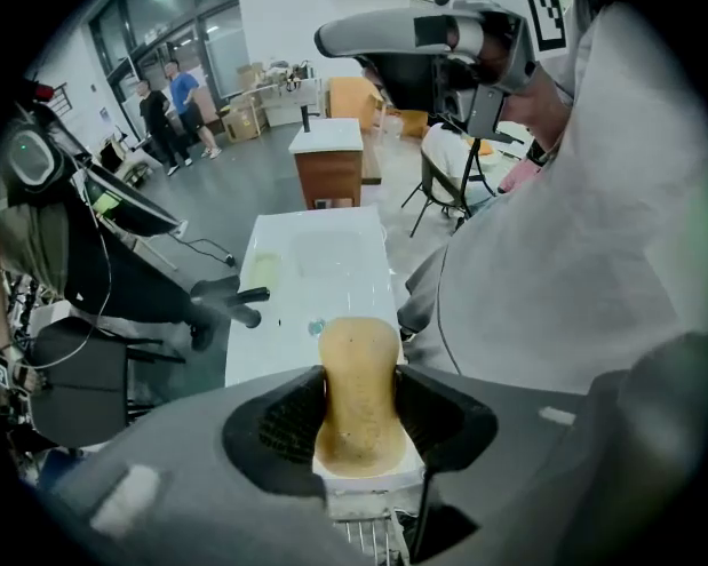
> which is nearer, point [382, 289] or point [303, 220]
point [382, 289]
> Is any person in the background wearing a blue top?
Yes, one person is.
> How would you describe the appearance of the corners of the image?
The corners are darkened by a black vignette.
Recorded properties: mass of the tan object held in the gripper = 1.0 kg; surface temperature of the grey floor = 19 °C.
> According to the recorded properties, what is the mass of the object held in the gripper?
1.0 kg
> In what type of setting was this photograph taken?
An indoor workshop or laboratory
